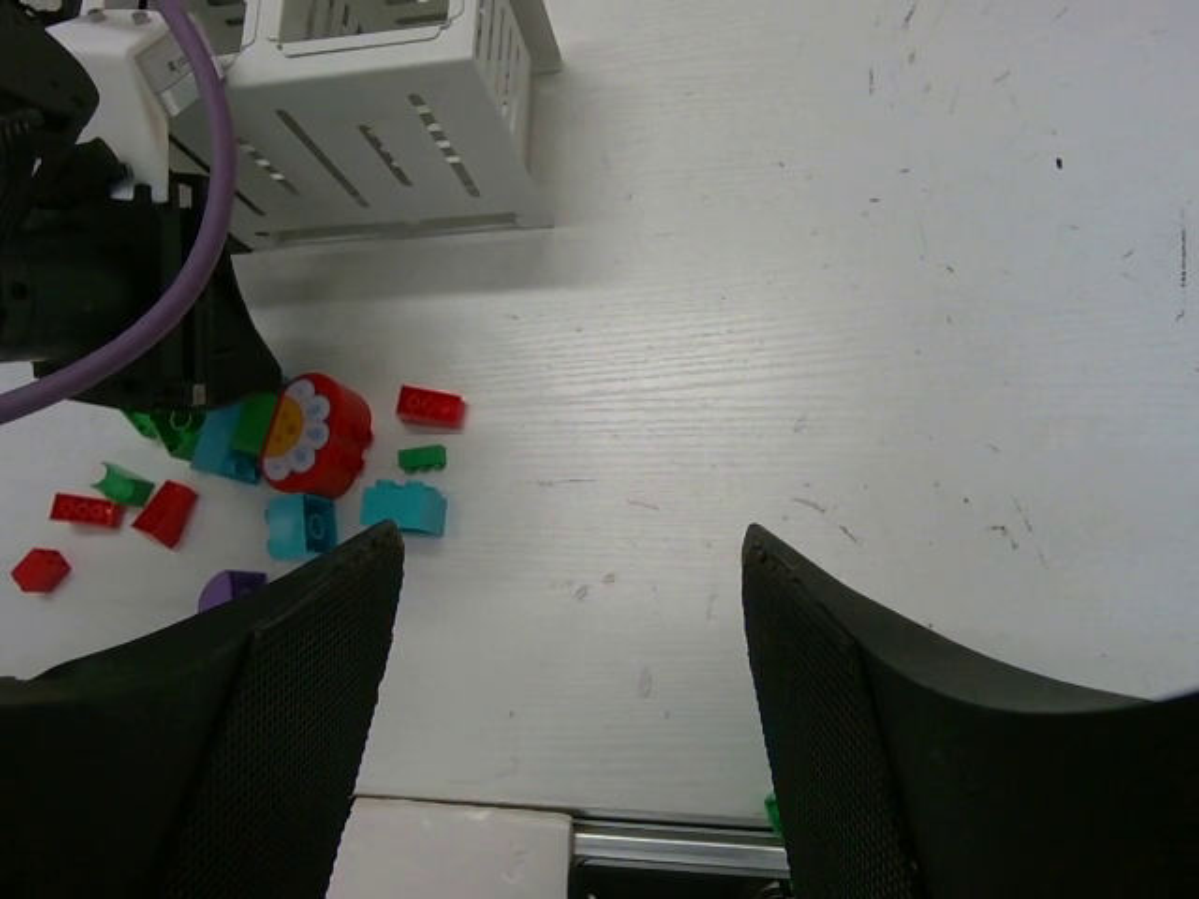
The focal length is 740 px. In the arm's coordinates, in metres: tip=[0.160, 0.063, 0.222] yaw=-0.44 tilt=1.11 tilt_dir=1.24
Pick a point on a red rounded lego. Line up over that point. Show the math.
Red rounded lego: pixel (313, 454)
Where the gripper would land: (675, 588)
Offset right in the image ~ -0.180 m
Offset up in the image ~ 0.065 m
Image right, in the arm's axes = (cos(yaw), sin(yaw)) = (cos(-0.44), sin(-0.44)) = (0.905, -0.426)
Image up, in the arm's axes = (-sin(yaw), cos(yaw)) = (0.426, 0.905)
Move = offset right * image right + offset up * image up = -0.180 * (0.905, -0.426) + 0.065 * (0.426, 0.905) = (-0.135, 0.136) m
Goal = tip + move = (0.160, 0.063) + (-0.135, 0.136) = (0.025, 0.199) m
Length of the move = sqrt((-0.135)**2 + 0.136**2) = 0.192 m
Lined up before moving (within 0.02 m)? 0.192 >= 0.02, so no
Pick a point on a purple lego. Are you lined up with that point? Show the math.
Purple lego: pixel (227, 581)
Where the gripper would land: (675, 588)
Offset right in the image ~ -0.221 m
Offset up in the image ~ 0.001 m
Image right, in the arm's axes = (cos(yaw), sin(yaw)) = (cos(-0.44), sin(-0.44)) = (0.905, -0.426)
Image up, in the arm's axes = (-sin(yaw), cos(yaw)) = (0.426, 0.905)
Move = offset right * image right + offset up * image up = -0.221 * (0.905, -0.426) + 0.001 * (0.426, 0.905) = (-0.200, 0.095) m
Goal = tip + move = (0.160, 0.063) + (-0.200, 0.095) = (-0.040, 0.158) m
Length of the move = sqrt((-0.200)**2 + 0.095**2) = 0.221 m
Lined up (within 0.02 m)? 0.221 >= 0.02, so no
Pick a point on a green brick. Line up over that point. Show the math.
Green brick: pixel (422, 457)
Where the gripper would land: (675, 588)
Offset right in the image ~ -0.132 m
Offset up in the image ~ 0.067 m
Image right, in the arm's axes = (cos(yaw), sin(yaw)) = (cos(-0.44), sin(-0.44)) = (0.905, -0.426)
Image up, in the arm's axes = (-sin(yaw), cos(yaw)) = (0.426, 0.905)
Move = offset right * image right + offset up * image up = -0.132 * (0.905, -0.426) + 0.067 * (0.426, 0.905) = (-0.091, 0.117) m
Goal = tip + move = (0.160, 0.063) + (-0.091, 0.117) = (0.069, 0.180) m
Length of the move = sqrt((-0.091)**2 + 0.117**2) = 0.148 m
Lined up before moving (within 0.02 m)? 0.148 >= 0.02, so no
